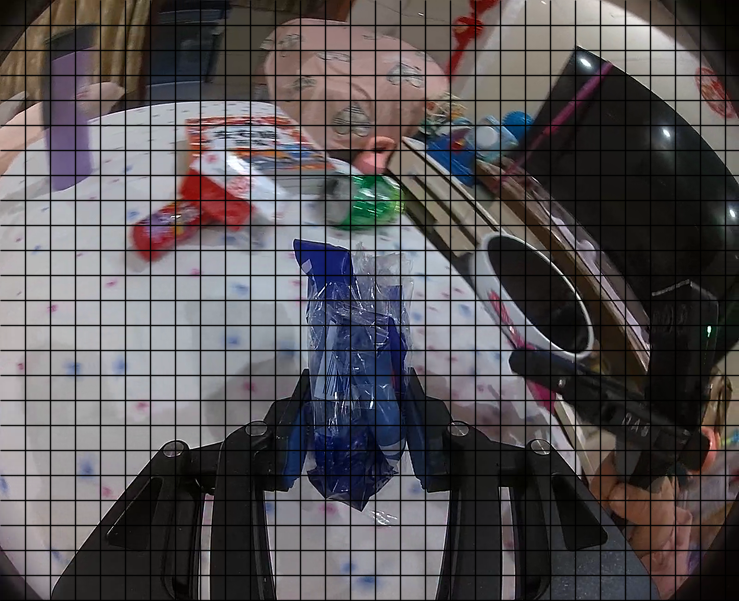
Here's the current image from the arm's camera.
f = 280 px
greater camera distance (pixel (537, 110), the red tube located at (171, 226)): Pixel (537, 110).
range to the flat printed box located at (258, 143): 11.4 in.
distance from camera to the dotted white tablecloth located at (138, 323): 5.8 in.
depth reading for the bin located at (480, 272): 11.5 in.
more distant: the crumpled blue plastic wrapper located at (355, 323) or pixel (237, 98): Pixel (237, 98).
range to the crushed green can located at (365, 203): 10.5 in.
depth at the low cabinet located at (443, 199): 44.9 in.
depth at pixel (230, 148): 10.3 in.
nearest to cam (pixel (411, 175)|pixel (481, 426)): Pixel (481, 426).
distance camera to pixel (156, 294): 6.5 in.
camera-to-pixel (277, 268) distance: 8.7 in.
